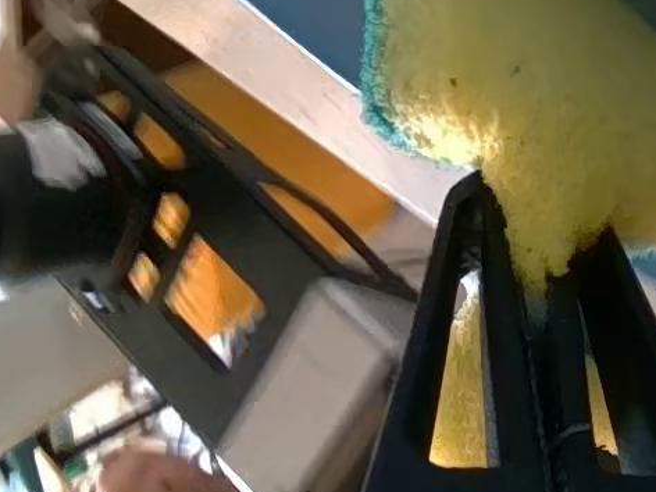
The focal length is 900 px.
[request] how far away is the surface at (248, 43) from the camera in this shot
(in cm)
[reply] about 37.3 centimeters
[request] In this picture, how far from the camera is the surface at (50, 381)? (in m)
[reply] about 1.738 meters
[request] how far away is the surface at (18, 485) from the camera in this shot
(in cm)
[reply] about 200.9 centimeters
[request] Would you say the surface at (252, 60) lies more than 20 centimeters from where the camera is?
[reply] yes
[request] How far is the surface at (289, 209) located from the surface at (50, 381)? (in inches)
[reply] about 55.1 inches
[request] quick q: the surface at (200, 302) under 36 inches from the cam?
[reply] yes
